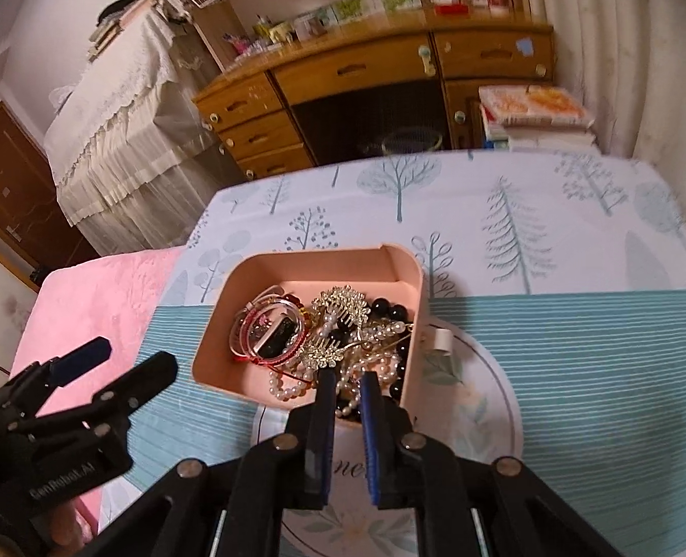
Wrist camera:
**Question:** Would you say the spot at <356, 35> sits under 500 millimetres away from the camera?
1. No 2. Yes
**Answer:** 1. No

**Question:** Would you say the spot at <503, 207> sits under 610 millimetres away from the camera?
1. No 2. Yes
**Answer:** 2. Yes

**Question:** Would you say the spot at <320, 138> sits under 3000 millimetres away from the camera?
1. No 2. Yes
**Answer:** 2. Yes

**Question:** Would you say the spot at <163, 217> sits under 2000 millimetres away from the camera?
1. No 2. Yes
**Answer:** 2. Yes

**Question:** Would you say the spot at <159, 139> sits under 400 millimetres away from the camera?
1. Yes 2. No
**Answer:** 2. No

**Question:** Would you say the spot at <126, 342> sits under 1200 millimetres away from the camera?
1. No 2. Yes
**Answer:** 2. Yes

